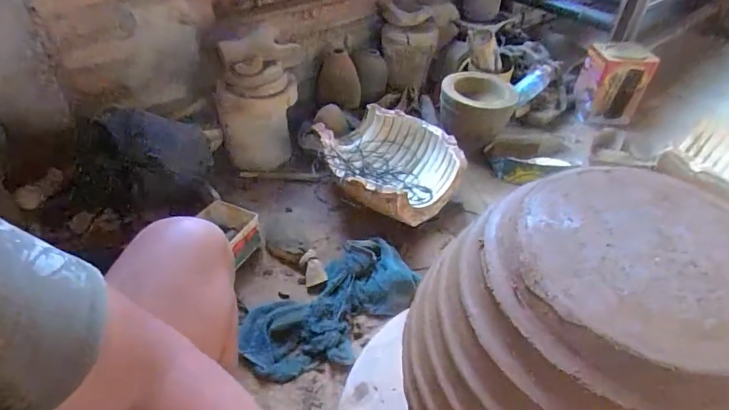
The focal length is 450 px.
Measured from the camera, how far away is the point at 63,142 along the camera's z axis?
3.182 ft

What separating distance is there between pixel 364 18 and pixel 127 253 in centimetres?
109.1

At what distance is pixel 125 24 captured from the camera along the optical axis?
3.347ft

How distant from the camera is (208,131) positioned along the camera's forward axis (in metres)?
1.188

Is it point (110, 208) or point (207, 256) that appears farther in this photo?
point (110, 208)

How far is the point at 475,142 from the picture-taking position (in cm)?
131.5

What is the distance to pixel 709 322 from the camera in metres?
0.248

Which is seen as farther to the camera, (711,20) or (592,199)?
(711,20)

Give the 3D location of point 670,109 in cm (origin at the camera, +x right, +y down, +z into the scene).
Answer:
(97.0, -30.1, 143.9)

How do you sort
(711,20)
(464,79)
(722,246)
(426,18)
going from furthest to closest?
(711,20) → (426,18) → (464,79) → (722,246)

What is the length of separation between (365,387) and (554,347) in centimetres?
33.7

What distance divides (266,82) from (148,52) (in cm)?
28.6

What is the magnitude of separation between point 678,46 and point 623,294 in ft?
6.677

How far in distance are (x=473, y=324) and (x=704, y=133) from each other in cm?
128.6

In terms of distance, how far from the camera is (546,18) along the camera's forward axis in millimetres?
1657

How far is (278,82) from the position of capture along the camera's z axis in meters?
1.092

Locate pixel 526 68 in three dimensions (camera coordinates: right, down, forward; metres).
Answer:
(0.515, -0.433, 1.439)

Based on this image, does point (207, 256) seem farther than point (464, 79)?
No

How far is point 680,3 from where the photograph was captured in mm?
1772

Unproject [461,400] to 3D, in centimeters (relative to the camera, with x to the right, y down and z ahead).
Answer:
(6.4, 13.0, 30.1)

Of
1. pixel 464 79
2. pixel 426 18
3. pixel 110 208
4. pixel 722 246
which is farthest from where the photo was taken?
pixel 426 18

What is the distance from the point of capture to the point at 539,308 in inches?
10.31

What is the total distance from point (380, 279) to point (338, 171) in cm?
25.6
